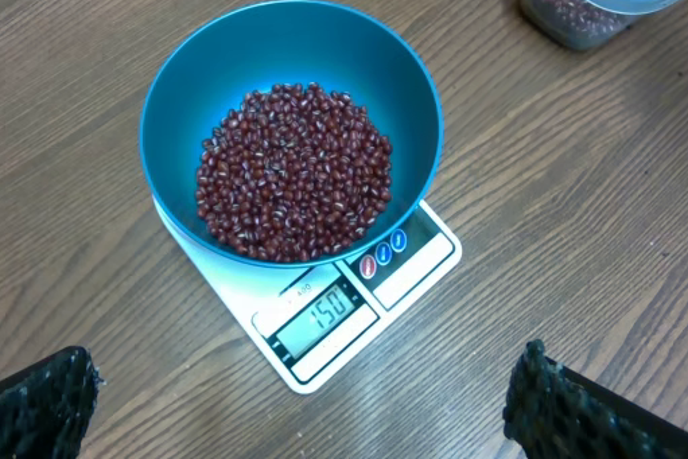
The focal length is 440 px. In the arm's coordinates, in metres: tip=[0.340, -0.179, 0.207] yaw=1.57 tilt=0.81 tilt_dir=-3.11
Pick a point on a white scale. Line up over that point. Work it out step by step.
White scale: pixel (314, 311)
Going straight down, the gripper lands at: (315, 377)
Error right in the image ≈ 0.000 m
Error up in the image ≈ 0.041 m
Image right, in the arm's axes = (cos(yaw), sin(yaw)) = (cos(1.57), sin(1.57)) = (0.001, 1.000)
Image up, in the arm's axes = (-sin(yaw), cos(yaw)) = (-1.000, 0.001)
Move = error right * image right + error up * image up = 0.000 * (0.001, 1.000) + 0.041 * (-1.000, 0.001) = (-0.041, 0.000) m
New position = tip + move = (0.340, -0.179) + (-0.041, 0.000) = (0.299, -0.179) m
Length of the move = sqrt((-0.041)^2 + 0.000^2) = 0.041 m
Lined up before moving (within 0.02 m)? 0.041 >= 0.02, so no
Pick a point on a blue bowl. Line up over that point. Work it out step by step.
Blue bowl: pixel (284, 41)
Going straight down, the gripper lands at: (315, 377)
Error right in the image ≈ -0.020 m
Error up in the image ≈ 0.206 m
Image right, in the arm's axes = (cos(yaw), sin(yaw)) = (cos(1.57), sin(1.57)) = (0.001, 1.000)
Image up, in the arm's axes = (-sin(yaw), cos(yaw)) = (-1.000, 0.001)
Move = error right * image right + error up * image up = -0.020 * (0.001, 1.000) + 0.206 * (-1.000, 0.001) = (-0.206, -0.020) m
New position = tip + move = (0.340, -0.179) + (-0.206, -0.020) = (0.134, -0.199) m
Length of the move = sqrt((-0.206)^2 + (-0.020)^2) = 0.207 m
Lined up before moving (within 0.02 m)? 0.207 >= 0.02, so no
